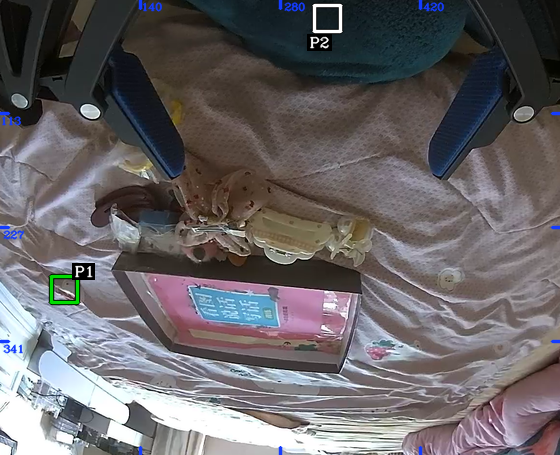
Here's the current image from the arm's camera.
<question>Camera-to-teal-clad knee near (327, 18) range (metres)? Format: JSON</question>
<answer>{"value_m": 0.137}</answer>
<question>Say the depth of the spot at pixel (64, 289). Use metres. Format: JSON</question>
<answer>{"value_m": 0.450}</answer>
